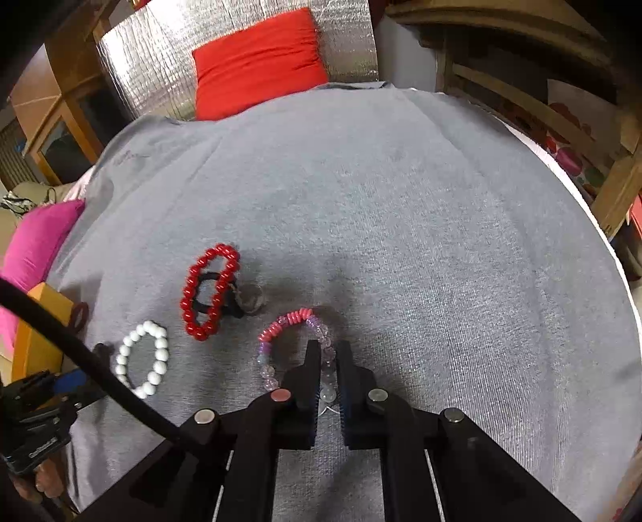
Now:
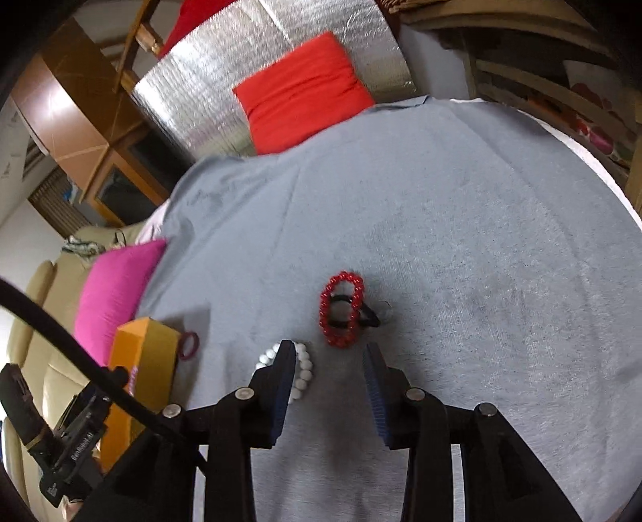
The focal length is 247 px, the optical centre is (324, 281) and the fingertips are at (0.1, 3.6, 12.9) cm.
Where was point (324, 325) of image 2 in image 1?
[185, 308]
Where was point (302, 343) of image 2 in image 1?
[163, 327]
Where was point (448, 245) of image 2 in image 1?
[359, 225]
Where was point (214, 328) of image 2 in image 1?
[100, 301]
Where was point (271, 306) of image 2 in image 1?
[145, 279]
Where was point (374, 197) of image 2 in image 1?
[285, 164]
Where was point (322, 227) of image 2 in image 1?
[217, 193]
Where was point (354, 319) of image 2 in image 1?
[217, 304]
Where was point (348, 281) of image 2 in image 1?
[224, 255]
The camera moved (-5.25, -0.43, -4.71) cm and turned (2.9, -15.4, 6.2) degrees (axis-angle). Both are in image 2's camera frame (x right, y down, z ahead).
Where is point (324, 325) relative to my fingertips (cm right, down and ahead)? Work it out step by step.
Match in image 1: (185, 308)
Lens distortion: too large to triangulate
Estimated depth ≈ 22.1 cm
Right of the camera = (x − centre x) × depth ÷ focal length = (324 − 324) × 22.1 ÷ 247 = 0.0 cm
Down from the camera = (y − centre y) × depth ÷ focal length = (325 − 281) × 22.1 ÷ 247 = 3.9 cm
Offset = (right, down, depth) − fingertips = (0.0, 3.9, 22.1) − (0.1, 3.6, 12.9) = (-0.1, 0.3, 9.2) cm
Would the fingertips close on that exact spot? no
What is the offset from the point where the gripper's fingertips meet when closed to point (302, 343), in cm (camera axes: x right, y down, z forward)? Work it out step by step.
Match in image 1: (163, 327)
Lens distortion: too large to triangulate
Estimated depth ≈ 23.2 cm
Right of the camera ≈ -2.2 cm
Down from the camera ≈ 6.0 cm
Offset = (right, down, depth) − fingertips = (-2.2, 6.0, 23.2) − (0.1, 3.6, 12.9) = (-2.3, 2.4, 10.3) cm
Would the fingertips close on that exact spot? no
